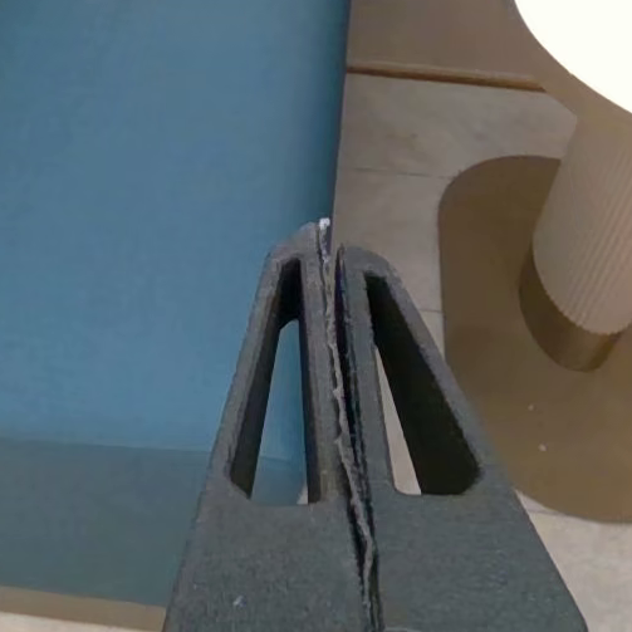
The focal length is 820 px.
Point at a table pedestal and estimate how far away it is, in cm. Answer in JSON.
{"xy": [578, 363], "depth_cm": 121.8}
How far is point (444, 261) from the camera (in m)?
1.360
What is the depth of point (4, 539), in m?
0.766
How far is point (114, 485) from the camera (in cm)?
65.1
